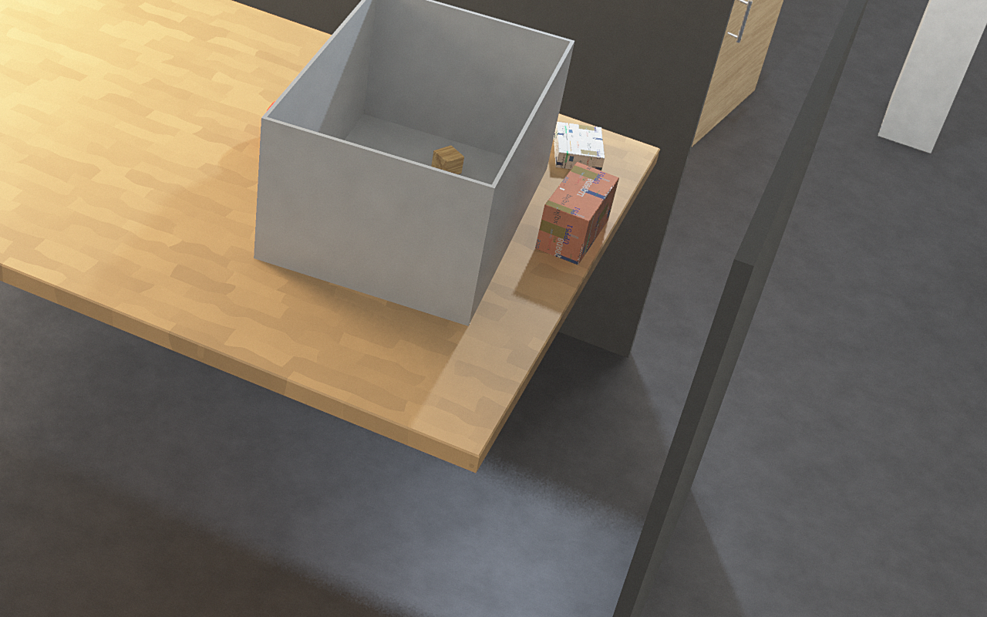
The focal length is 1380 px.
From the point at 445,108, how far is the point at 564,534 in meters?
0.822

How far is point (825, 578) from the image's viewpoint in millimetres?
2465

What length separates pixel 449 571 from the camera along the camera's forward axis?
234.8cm

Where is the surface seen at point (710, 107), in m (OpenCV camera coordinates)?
(0.546, -0.505, 3.471)

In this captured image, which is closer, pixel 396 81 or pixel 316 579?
pixel 396 81

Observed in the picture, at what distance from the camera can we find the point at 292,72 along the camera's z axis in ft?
7.155

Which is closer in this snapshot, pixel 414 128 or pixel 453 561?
pixel 414 128

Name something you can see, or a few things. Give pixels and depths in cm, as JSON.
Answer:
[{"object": "cube", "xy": [448, 160], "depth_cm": 200.1}]

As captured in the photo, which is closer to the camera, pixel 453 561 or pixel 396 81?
pixel 396 81

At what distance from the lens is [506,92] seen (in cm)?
202.2

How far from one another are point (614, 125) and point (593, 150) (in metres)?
0.461

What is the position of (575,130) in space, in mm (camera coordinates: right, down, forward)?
(127, -274, 2126)

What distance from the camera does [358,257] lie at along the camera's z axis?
5.797 feet

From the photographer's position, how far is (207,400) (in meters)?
2.564

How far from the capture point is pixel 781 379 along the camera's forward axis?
2.862 m

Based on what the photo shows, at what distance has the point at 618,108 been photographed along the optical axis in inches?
98.98

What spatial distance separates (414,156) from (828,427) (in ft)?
3.828

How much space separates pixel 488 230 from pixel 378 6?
0.482 metres
